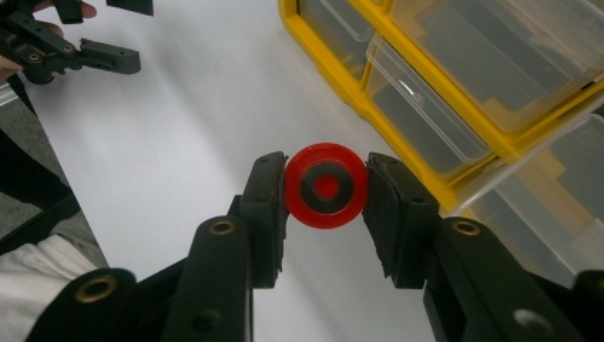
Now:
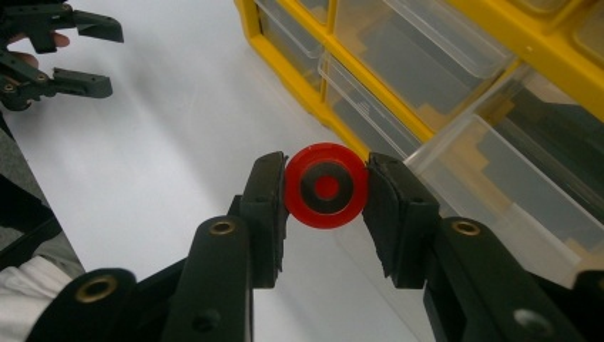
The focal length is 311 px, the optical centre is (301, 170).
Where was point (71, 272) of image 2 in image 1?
[89, 254]
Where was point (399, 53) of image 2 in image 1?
[473, 37]
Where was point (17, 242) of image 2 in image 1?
[35, 219]
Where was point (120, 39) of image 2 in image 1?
[150, 11]
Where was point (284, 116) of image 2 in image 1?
[317, 104]
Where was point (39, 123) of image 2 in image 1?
[61, 98]
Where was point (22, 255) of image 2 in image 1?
[39, 232]
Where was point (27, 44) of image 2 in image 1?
[53, 13]
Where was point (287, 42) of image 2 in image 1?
[327, 23]
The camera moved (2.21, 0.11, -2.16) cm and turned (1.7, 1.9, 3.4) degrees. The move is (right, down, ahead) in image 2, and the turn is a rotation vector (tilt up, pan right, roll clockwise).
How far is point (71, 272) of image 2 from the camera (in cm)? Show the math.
Same point in image 1: (89, 254)
Lens distortion: small
Without the rotation = (89, 254) rotated by (-1.7, -1.9, -3.4) degrees = (77, 279)
Shift in y = 279 - 272 = 7 px, too small to triangulate
Depth by eye ~ 38.7 cm
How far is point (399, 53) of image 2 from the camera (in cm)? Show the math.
Same point in image 1: (473, 37)
Lens distortion: small
Without the rotation = (473, 37) rotated by (-1.7, -1.9, -3.4) degrees = (450, 41)
Shift in x = 450 - 399 = 51 px
Pixels from centre = 450 - 301 = 149 px
Depth = (focal length * move right - pixels from centre * move ahead) / shift = (311 * 2.21 - 149 * (-2.16)) / 51 = (687.31 - (-321.84)) / 51 = 1009.15 / 51 = 19.8 cm
